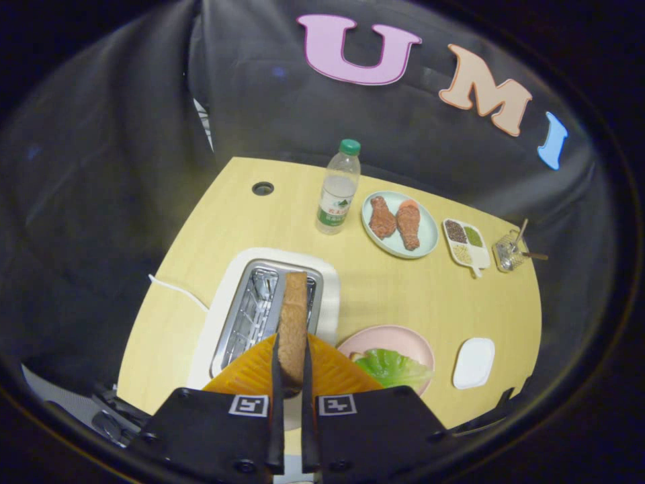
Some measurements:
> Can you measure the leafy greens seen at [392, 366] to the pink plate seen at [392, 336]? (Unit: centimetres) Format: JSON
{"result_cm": 6.4}
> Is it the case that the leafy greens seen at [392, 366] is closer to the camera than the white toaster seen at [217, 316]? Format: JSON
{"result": false}
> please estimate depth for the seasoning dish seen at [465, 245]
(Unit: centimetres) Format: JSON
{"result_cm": 51.8}
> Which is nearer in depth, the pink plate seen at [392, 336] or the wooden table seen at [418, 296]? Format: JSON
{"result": "pink plate"}
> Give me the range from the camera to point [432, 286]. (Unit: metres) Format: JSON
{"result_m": 0.440}
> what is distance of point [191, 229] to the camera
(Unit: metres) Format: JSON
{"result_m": 0.436}
